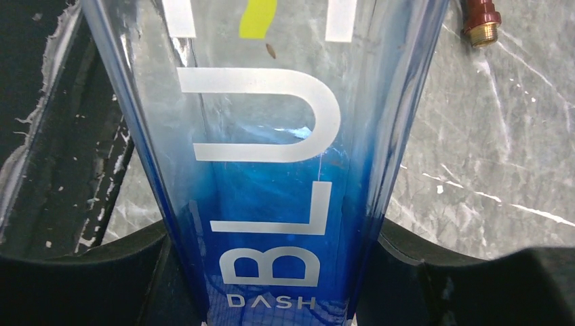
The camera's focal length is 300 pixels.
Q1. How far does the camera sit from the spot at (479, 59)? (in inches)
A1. Approximately 10.5 in.

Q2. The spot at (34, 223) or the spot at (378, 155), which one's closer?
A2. The spot at (378, 155).

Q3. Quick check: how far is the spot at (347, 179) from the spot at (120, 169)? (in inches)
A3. Approximately 8.4 in.

